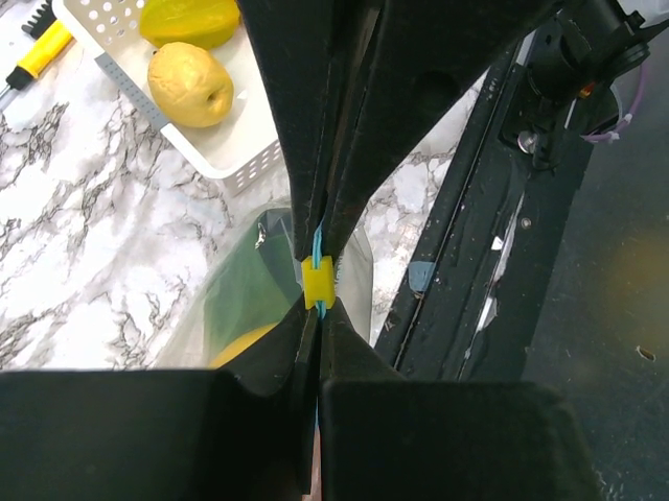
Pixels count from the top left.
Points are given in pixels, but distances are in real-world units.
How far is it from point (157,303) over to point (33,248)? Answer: 4.7 inches
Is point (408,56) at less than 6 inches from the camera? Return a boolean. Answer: True
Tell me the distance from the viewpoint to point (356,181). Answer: 3.8 inches
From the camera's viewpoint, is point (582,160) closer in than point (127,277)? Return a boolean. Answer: False
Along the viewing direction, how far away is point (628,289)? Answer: 18.2 inches
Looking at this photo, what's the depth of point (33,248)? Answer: 14.5 inches
